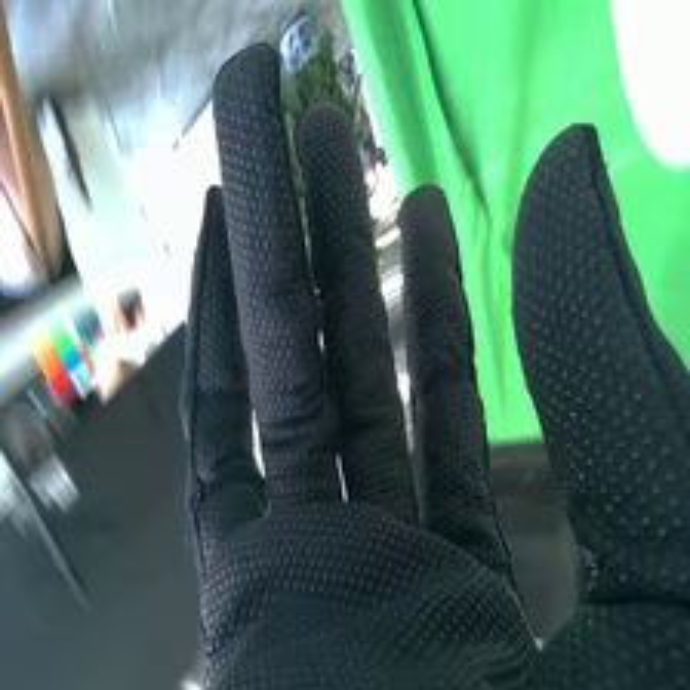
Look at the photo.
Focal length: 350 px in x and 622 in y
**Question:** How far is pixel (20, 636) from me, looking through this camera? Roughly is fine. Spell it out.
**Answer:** Five hundred twenty-five millimetres.

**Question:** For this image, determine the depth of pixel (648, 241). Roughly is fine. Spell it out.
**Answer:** Nine hundred fifty-one millimetres.

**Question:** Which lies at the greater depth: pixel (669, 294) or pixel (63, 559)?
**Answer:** Pixel (669, 294).

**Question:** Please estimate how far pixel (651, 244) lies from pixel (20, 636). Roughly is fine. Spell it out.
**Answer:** One thousand four hundred fifty-four millimetres.

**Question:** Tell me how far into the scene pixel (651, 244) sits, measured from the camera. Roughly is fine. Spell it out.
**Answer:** Nine hundred forty-nine millimetres.

